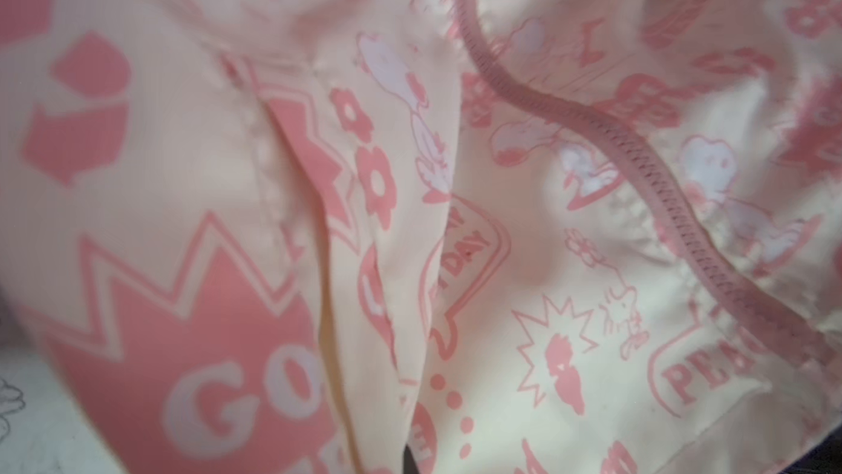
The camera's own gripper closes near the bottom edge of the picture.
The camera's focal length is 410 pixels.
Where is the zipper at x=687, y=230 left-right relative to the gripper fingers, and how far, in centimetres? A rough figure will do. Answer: 10cm right.
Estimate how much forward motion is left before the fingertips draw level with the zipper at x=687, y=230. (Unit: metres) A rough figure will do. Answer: ~0.06m.
